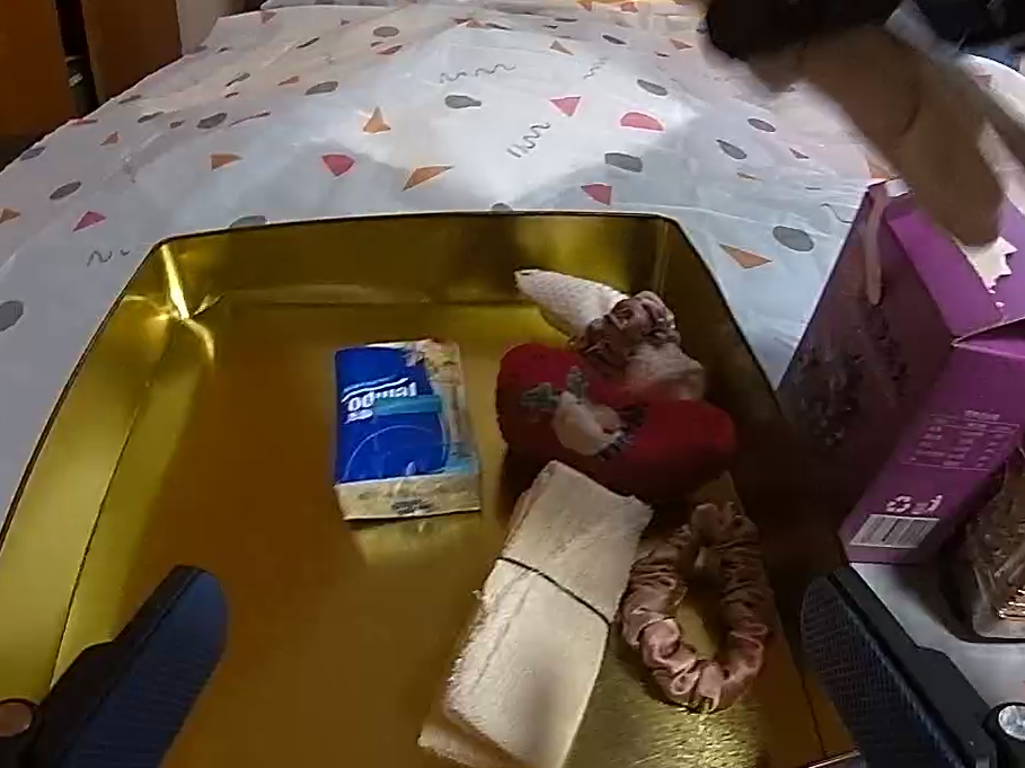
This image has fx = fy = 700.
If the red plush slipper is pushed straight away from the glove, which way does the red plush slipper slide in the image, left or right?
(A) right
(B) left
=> (B)
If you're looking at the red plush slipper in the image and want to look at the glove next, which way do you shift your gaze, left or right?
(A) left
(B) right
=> (B)
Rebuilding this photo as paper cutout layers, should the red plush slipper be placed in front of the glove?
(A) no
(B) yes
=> (A)
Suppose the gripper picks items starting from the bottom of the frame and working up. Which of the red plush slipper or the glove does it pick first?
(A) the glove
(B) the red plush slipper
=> (B)
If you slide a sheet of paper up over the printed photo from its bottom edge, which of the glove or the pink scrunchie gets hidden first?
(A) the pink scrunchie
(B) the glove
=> (A)
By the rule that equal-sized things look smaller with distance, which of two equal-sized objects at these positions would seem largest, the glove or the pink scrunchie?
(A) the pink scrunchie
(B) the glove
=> (B)
